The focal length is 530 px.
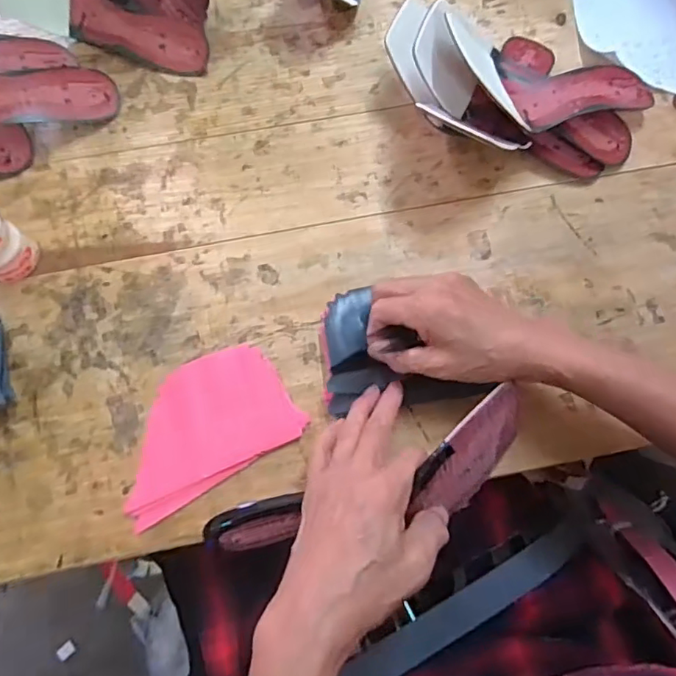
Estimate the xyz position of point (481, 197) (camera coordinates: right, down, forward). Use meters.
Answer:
(0.137, -0.136, 0.486)

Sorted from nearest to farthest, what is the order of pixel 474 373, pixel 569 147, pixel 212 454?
pixel 474 373 < pixel 212 454 < pixel 569 147

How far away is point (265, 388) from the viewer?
1.441ft

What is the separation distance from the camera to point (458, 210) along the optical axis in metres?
0.483

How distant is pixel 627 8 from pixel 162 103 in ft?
1.706

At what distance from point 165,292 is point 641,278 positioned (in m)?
0.420

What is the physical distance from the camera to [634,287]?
1.504 ft

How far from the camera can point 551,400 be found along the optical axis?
1.402 feet

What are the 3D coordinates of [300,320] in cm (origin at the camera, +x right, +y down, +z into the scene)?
(-3.2, -1.9, 46.2)

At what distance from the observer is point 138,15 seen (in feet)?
1.673

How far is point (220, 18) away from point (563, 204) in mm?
428

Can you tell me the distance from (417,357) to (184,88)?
379mm

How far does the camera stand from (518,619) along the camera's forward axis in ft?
1.511

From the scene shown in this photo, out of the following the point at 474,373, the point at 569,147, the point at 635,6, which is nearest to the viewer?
the point at 474,373

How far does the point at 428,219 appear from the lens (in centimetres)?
47.9

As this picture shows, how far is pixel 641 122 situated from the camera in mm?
500

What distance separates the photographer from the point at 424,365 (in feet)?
1.264

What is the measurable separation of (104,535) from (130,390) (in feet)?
0.342

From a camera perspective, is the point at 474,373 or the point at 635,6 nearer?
the point at 474,373

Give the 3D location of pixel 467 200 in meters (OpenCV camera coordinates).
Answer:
(0.123, -0.132, 0.484)

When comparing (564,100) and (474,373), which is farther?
(564,100)

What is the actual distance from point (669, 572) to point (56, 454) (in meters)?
0.602
